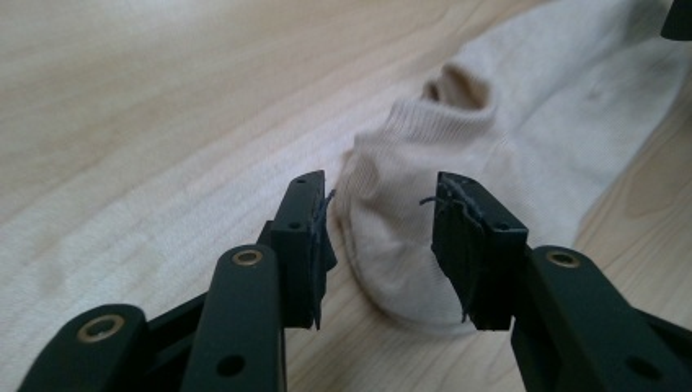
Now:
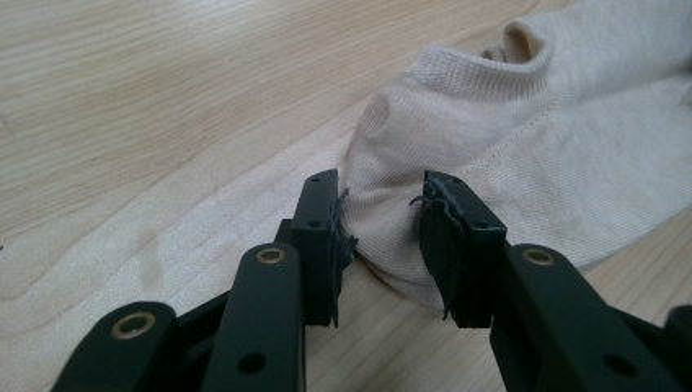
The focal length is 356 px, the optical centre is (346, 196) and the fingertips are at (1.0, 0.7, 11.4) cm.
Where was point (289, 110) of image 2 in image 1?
[203, 113]
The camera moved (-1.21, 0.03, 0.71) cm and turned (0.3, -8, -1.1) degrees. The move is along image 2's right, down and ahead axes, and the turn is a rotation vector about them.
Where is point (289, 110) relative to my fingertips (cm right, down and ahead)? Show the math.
In image 1: (203, 113)
Lens distortion: small
With the camera's turn undone = (203, 113) rotated by (-0.3, 8, 1.1) degrees = (260, 116)
Parallax in x = 260 - 289 = -29 px
Pixels from centre = 260 - 346 = -86 px
Depth = (focal length × move right - pixels from centre × move ahead) / parallax = (356 × (-1.21) - (-86) × 0.71) / (-29) = (-430.76 - (-61.06)) / (-29) = -369.7 / (-29) = 12.7 cm
Right of the camera = (x - centre x) × depth / focal length = (289 - 346) × 12.7 / 356 = -2.0 cm
Down from the camera = (y - centre y) × depth / focal length = (110 - 196) × 12.7 / 356 = -3.1 cm
From the fingertips = (right, down, depth) - fingertips = (-2.0, -3.1, 12.7) - (1.0, 0.7, 11.4) = (-3.0, -3.8, 1.3) cm
Would the fingertips close on that exact spot? no
